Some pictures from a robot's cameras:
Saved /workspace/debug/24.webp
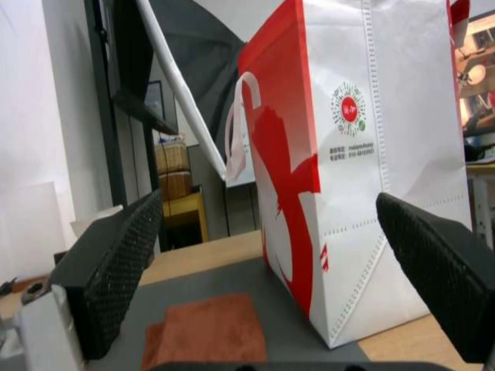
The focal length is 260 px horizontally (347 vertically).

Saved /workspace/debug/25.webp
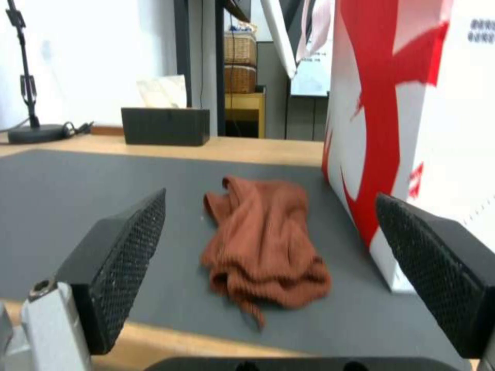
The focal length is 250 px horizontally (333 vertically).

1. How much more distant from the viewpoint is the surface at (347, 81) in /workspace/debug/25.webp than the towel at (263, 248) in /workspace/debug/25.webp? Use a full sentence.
Depth-wise, the surface at (347, 81) in /workspace/debug/25.webp exceeds the towel at (263, 248) in /workspace/debug/25.webp by 77mm.
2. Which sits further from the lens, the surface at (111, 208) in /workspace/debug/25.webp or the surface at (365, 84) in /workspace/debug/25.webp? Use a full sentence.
When the surface at (365, 84) in /workspace/debug/25.webp and the surface at (111, 208) in /workspace/debug/25.webp are compared by camera distance, the farther is the surface at (111, 208) in /workspace/debug/25.webp.
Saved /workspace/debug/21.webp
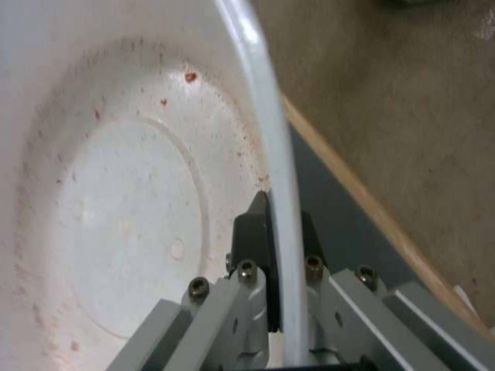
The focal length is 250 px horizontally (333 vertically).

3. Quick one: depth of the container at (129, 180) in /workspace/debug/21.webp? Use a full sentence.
The range from the camera to the container at (129, 180) in /workspace/debug/21.webp is 184mm.
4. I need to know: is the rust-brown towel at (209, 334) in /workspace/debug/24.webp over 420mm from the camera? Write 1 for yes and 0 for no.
0
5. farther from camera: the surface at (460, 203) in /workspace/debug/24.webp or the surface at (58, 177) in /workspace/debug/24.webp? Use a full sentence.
Of the surface at (460, 203) in /workspace/debug/24.webp and the surface at (58, 177) in /workspace/debug/24.webp, the more remote from the camera is the surface at (58, 177) in /workspace/debug/24.webp.
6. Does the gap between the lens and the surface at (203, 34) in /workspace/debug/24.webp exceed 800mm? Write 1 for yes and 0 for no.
1
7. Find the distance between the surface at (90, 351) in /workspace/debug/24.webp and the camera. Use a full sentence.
From the lens, the surface at (90, 351) in /workspace/debug/24.webp is about 74mm away.
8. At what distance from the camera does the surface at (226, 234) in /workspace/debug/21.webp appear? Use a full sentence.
Seen from the camera, the surface at (226, 234) in /workspace/debug/21.webp lies at a depth of 173mm.
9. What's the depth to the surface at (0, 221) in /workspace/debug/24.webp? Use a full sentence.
The surface at (0, 221) in /workspace/debug/24.webp is at a depth of 799mm.
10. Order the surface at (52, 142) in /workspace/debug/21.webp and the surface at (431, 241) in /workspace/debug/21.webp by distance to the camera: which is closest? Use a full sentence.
Between the surface at (52, 142) in /workspace/debug/21.webp and the surface at (431, 241) in /workspace/debug/21.webp, the one closer to the camera is the surface at (52, 142) in /workspace/debug/21.webp.
